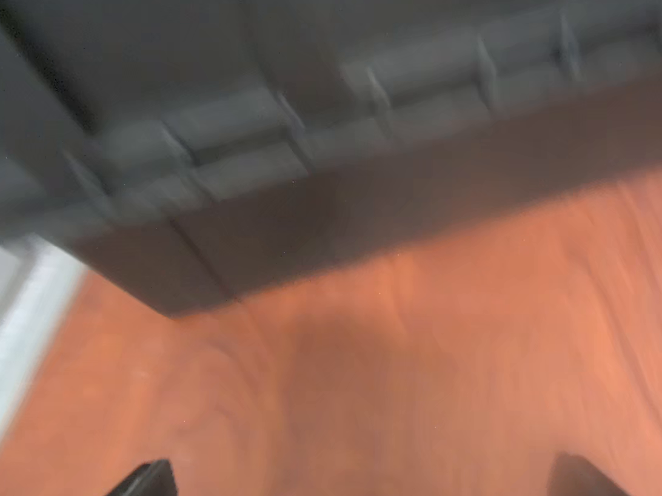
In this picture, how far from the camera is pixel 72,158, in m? 0.12 m
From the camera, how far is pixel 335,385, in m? 0.18 m
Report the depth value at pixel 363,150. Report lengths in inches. 5 in
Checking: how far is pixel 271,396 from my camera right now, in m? 0.19 m
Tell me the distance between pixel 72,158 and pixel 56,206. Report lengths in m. 0.02 m
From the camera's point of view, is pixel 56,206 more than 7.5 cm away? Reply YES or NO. YES
